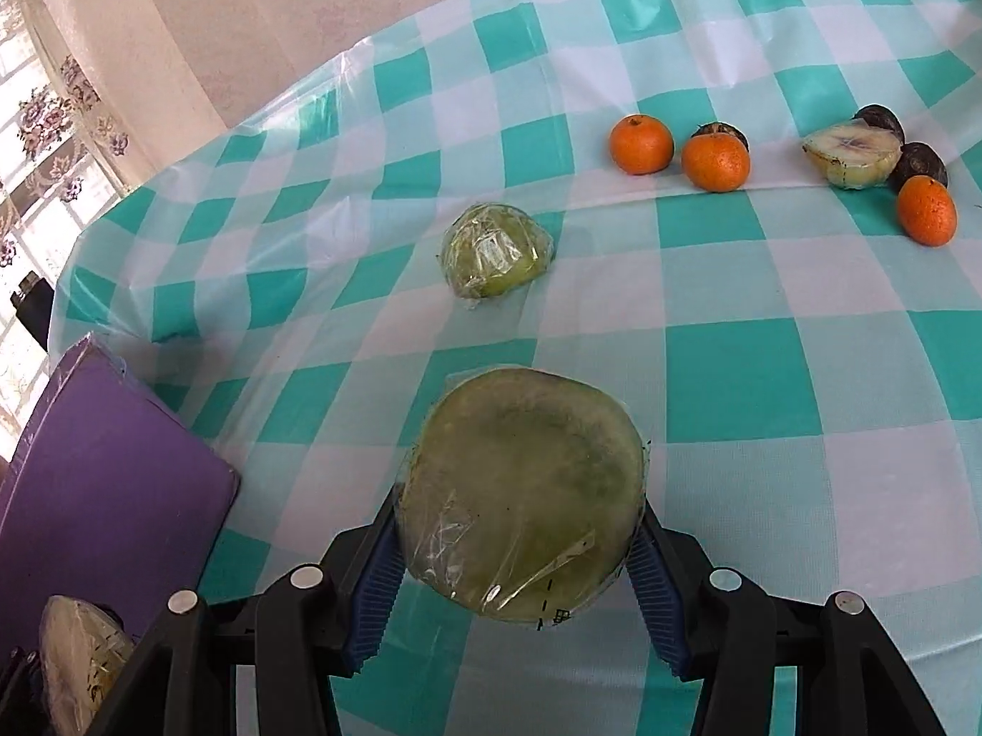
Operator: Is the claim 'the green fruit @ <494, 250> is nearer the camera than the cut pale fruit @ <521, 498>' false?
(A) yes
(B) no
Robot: A
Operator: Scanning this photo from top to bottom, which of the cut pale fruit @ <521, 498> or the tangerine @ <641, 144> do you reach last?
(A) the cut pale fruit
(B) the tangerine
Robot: A
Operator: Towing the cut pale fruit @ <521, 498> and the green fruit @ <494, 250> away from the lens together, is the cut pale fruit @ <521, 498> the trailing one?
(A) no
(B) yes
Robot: B
